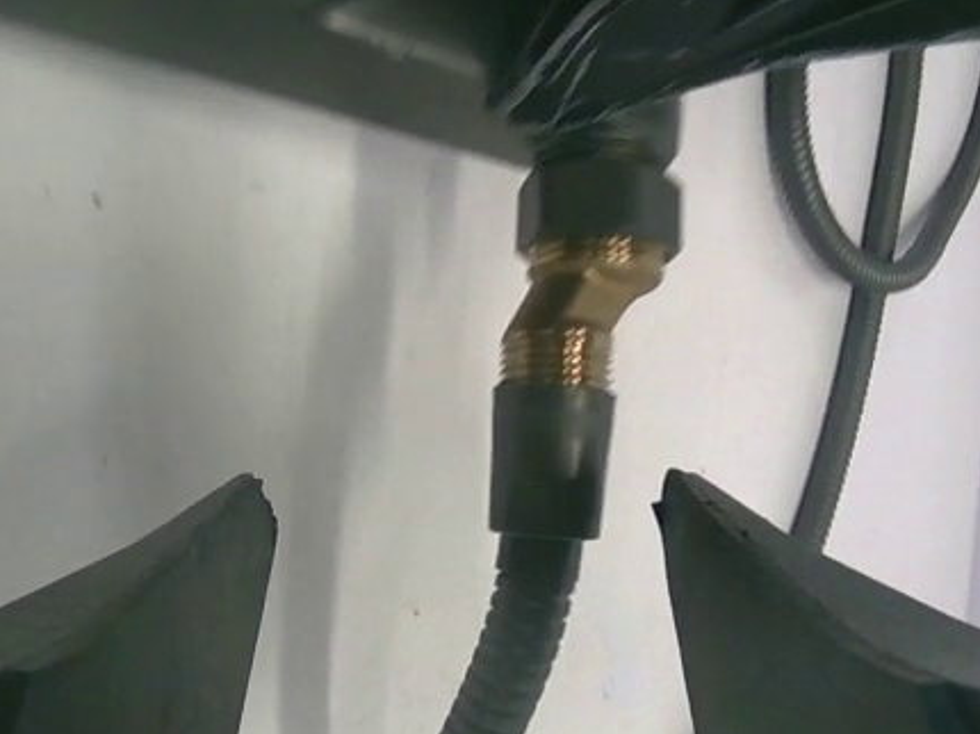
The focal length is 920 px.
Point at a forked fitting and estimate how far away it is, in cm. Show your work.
Position in the image: (600, 201)
Opposite edges: (560, 537), (612, 119)
Size in pixels = √((612 − 560)² + (537 − 119)²) = 421 px
True size ≈ 7.0 cm
Depth = focal length × true size / size in pixels = 920 × 7.0 / 421 = 15.3 cm
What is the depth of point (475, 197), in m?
0.245
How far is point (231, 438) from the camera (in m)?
0.200
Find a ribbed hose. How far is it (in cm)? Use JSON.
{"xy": [525, 623], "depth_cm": 15.4}
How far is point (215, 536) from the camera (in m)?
0.119
